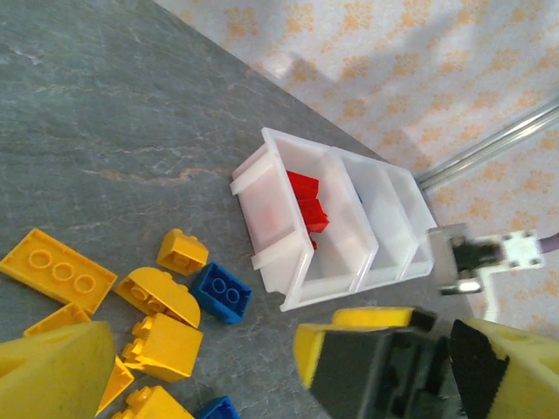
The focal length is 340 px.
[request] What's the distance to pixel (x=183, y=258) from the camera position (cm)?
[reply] about 28.7 cm
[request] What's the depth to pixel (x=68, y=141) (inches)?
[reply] about 11.4 in
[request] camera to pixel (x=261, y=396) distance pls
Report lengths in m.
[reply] about 0.300 m
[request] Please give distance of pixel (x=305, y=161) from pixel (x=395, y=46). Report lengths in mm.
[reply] about 338 mm
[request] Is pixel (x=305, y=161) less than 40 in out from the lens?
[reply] yes
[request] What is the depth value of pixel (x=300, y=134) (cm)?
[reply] about 57.3 cm
